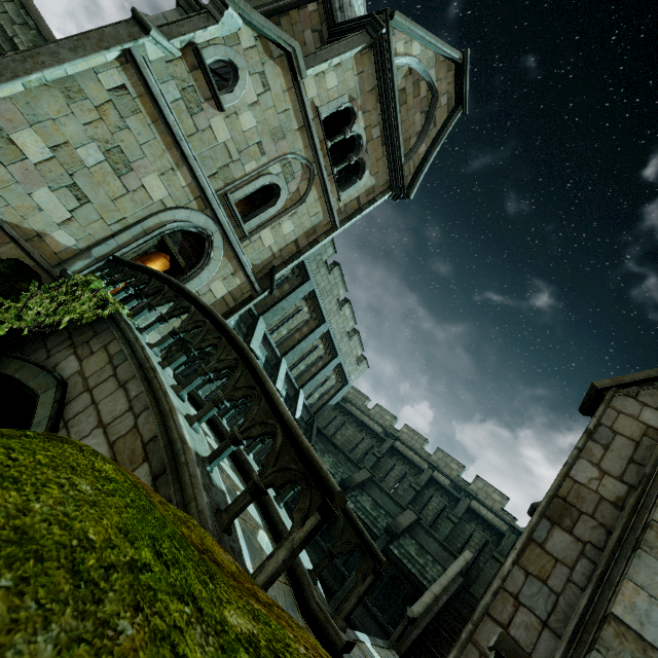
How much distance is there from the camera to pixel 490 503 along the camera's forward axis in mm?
20922

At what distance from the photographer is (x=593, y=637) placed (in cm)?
362

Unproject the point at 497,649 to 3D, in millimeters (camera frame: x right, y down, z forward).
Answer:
(1212, 2310, 2373)

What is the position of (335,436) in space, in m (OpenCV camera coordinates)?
(0.55, 8.86, 27.14)

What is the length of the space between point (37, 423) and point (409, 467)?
23385mm

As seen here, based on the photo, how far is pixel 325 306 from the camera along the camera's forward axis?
19.2 m

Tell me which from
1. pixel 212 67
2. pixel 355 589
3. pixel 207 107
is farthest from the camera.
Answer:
pixel 212 67

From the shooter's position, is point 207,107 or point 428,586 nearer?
point 207,107

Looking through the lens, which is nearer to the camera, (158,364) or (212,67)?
(158,364)

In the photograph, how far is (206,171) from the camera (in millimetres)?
9930

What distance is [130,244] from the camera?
9.10m

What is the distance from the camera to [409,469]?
2378 centimetres

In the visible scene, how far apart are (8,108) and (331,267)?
13648 millimetres

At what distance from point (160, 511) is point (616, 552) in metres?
5.56

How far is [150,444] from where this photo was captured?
3904 mm

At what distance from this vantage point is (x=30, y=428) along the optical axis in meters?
4.53

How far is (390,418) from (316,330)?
11.8 m

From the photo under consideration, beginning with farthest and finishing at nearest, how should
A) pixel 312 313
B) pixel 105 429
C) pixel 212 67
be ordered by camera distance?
pixel 312 313 > pixel 212 67 > pixel 105 429

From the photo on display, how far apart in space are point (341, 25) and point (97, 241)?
12090 millimetres

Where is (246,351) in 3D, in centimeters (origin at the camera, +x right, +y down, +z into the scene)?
(-119, 32, 471)

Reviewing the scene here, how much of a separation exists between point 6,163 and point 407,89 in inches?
546

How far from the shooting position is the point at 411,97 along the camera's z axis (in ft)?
46.3

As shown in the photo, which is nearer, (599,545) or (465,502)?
(599,545)
